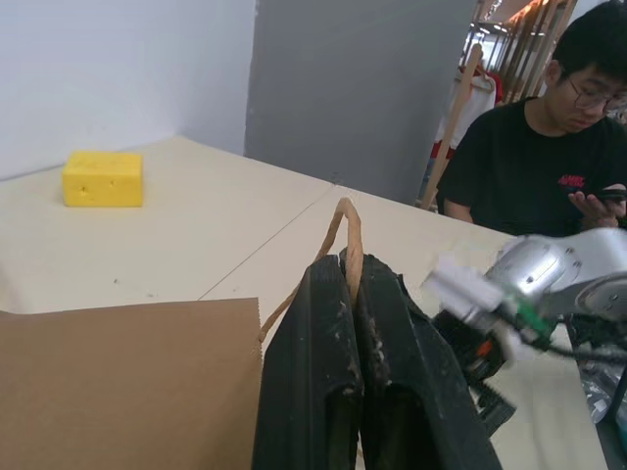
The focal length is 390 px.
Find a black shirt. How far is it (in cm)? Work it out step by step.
Location: (514, 175)
Edges: (454, 154), (608, 185)
Apparent size = sqrt((608 - 454)^2 + (185 - 154)^2) = 157 px
True size: about 35.0 cm
Distance = focal length * true size / apparent size = 390 * 35.0 / 157 = 86.9 cm
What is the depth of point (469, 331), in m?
0.241
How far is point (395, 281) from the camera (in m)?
0.074
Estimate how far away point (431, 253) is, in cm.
55.1
